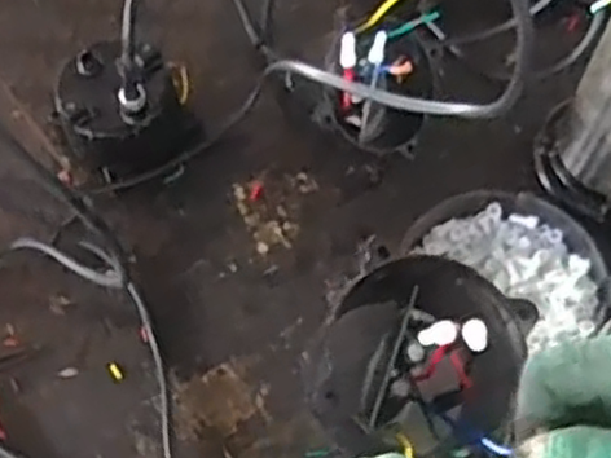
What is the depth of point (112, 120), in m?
0.658
